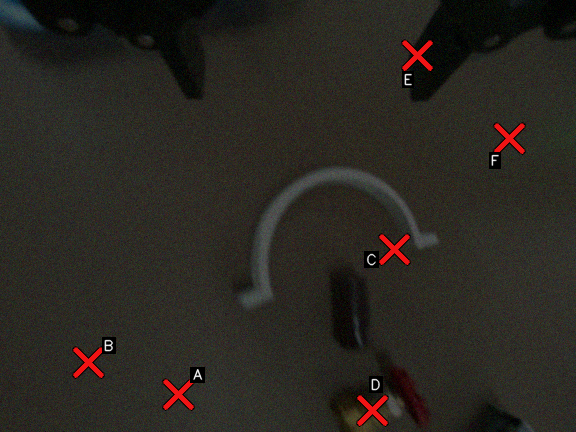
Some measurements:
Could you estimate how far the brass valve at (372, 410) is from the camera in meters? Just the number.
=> 0.296
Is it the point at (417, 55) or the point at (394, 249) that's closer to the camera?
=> point at (417, 55)
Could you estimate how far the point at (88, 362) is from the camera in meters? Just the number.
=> 0.258
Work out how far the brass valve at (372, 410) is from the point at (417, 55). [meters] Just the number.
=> 0.281
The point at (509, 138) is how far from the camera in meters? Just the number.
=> 0.413
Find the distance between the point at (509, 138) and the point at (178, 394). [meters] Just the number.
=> 0.443
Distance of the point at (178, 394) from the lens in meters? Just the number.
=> 0.274
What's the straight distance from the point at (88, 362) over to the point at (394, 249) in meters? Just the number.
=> 0.282
